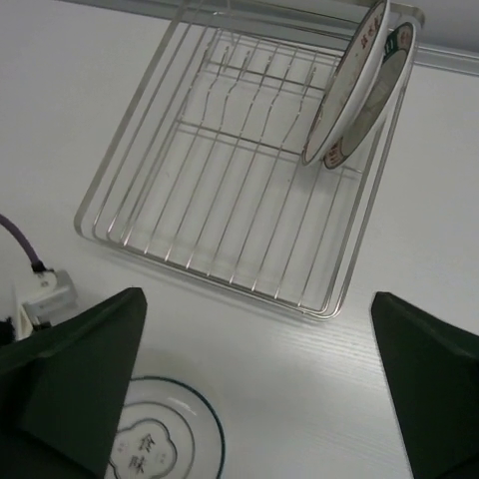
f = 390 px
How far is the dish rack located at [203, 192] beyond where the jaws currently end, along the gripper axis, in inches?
~13.2 inches.
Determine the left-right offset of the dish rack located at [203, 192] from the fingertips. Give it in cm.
Left 7.7 centimetres.
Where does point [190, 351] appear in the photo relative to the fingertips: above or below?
Below.
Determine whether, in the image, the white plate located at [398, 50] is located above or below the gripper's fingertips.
Above.
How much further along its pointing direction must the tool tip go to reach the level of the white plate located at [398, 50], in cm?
~34.9 centimetres.
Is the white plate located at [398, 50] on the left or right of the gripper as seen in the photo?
Right.
